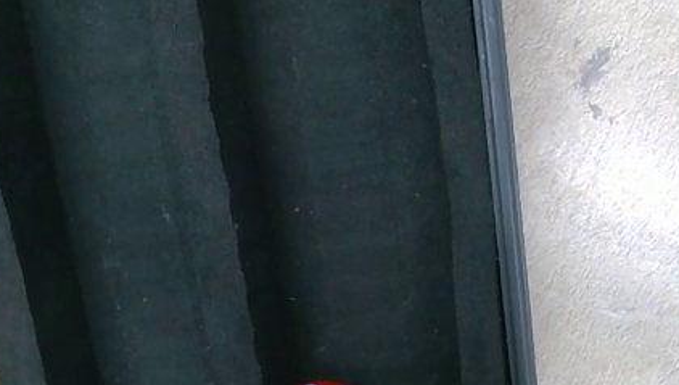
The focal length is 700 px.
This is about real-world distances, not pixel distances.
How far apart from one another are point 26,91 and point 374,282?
0.301ft

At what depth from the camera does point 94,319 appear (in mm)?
173

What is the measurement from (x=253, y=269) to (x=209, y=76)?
1.63 inches

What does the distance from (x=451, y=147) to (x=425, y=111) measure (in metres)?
0.023

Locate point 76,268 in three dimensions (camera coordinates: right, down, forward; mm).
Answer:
(-65, 19, 171)

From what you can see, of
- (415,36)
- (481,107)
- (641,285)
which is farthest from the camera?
(641,285)

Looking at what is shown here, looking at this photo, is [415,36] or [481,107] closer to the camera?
[481,107]

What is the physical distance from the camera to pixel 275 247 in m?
0.162

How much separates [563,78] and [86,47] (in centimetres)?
11.7

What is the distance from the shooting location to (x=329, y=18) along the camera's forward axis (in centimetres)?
15.7

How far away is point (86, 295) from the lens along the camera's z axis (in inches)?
6.78

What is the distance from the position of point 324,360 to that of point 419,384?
0.078ft

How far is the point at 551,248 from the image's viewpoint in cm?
18.6

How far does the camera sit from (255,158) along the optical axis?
156 millimetres

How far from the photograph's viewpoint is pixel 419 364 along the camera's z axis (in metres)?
0.166

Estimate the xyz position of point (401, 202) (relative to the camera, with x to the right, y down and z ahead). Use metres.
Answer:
(0.014, 0.002, 0.160)

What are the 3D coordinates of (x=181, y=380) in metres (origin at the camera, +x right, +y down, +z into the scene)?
(-0.040, 0.048, 0.175)

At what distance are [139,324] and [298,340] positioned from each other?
0.139 ft

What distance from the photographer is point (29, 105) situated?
161mm

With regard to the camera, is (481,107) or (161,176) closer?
(481,107)

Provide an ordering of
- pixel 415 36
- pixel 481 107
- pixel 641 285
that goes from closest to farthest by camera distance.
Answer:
pixel 481 107
pixel 415 36
pixel 641 285

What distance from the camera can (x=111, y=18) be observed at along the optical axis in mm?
164
